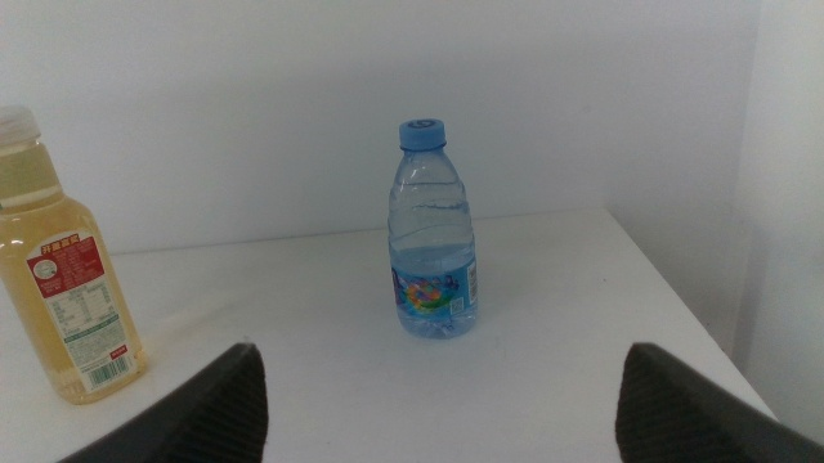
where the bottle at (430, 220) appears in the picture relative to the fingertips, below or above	above
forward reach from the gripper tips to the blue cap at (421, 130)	289 mm
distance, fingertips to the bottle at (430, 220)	293 mm
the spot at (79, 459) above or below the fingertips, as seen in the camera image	below
